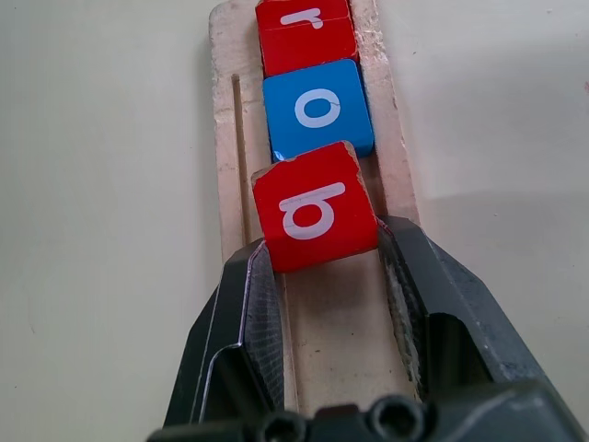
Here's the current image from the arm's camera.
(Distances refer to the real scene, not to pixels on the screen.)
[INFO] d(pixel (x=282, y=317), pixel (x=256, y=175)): 0.04 m
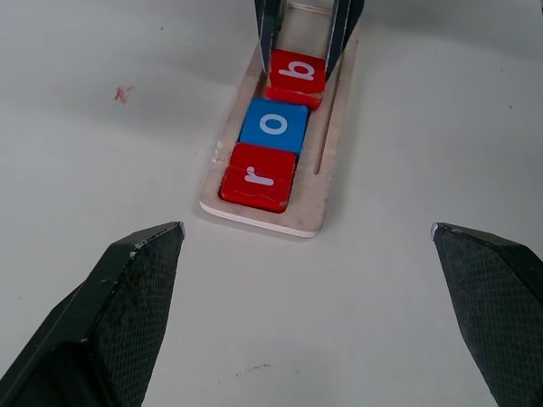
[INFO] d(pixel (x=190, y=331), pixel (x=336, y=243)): 0.07 m
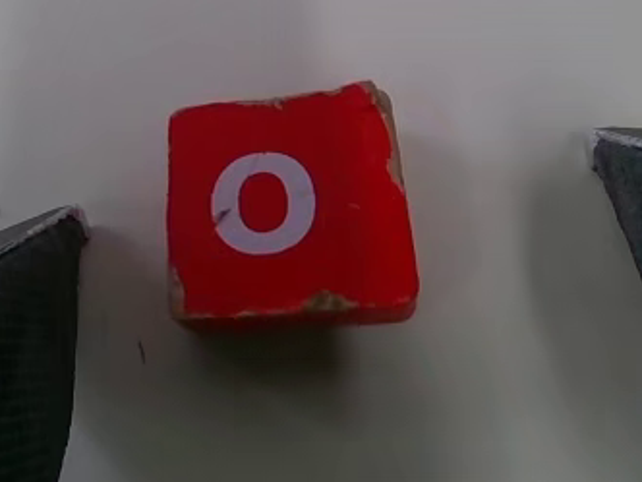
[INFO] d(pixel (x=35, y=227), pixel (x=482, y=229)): 0.06 m
